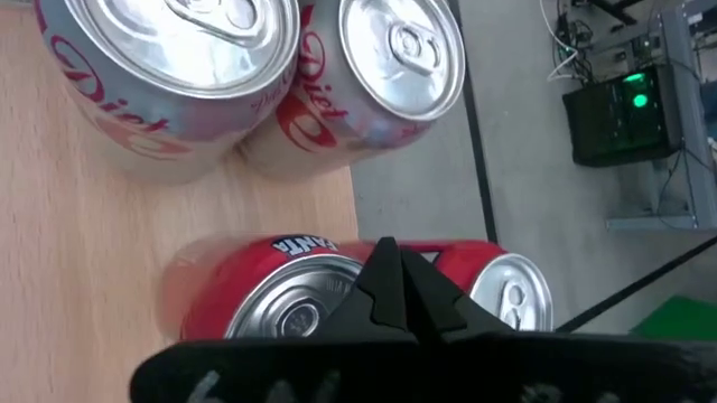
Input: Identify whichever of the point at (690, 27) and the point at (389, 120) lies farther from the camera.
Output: The point at (690, 27)
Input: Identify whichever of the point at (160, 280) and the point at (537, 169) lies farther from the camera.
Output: The point at (537, 169)
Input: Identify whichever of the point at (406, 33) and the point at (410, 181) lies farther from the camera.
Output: The point at (410, 181)
